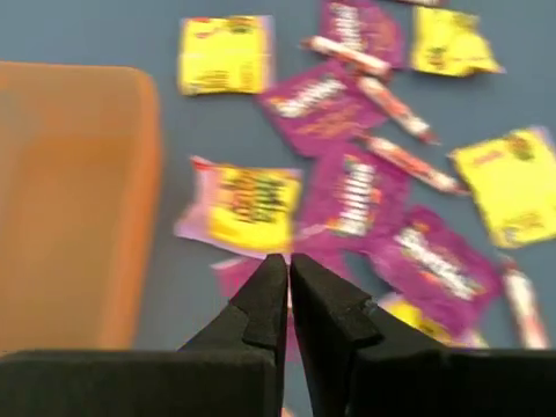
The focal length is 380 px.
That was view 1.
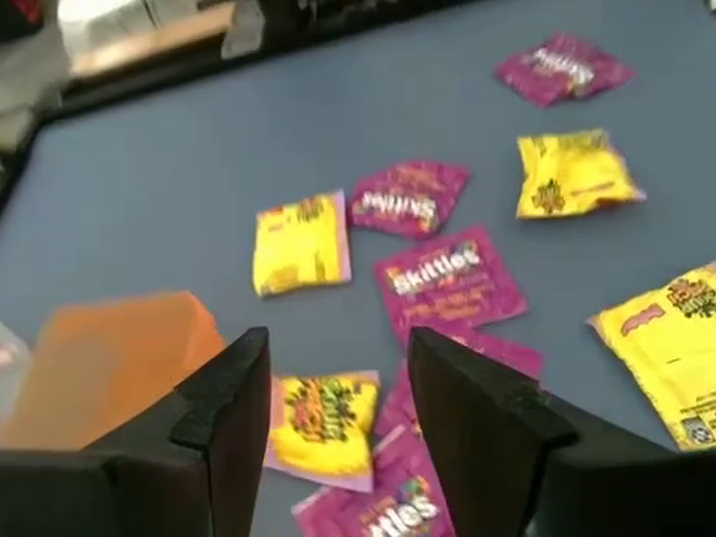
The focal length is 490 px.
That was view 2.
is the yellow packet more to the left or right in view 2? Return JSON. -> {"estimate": "right"}
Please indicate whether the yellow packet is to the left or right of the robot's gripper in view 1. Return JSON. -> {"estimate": "right"}
